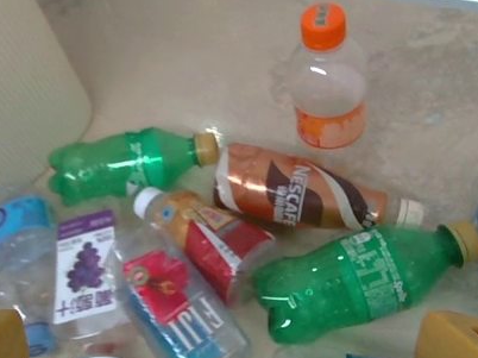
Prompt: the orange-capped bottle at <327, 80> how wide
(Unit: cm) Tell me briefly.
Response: Around 5 centimetres across.

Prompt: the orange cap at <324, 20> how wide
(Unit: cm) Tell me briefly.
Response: Around 3 centimetres across.

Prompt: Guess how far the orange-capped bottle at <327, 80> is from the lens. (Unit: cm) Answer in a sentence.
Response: The camera is 34 centimetres from the orange-capped bottle at <327, 80>.

